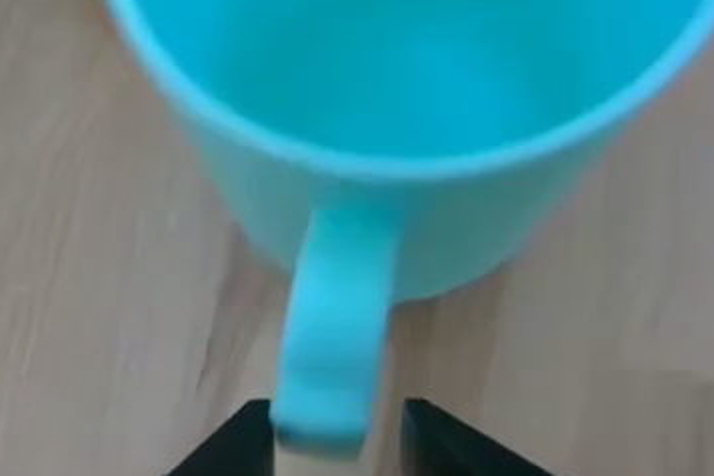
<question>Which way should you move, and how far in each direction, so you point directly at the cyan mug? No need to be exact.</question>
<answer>2 cm to the right, then 5 cm up</answer>
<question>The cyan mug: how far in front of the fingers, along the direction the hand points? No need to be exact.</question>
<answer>about 5 cm</answer>
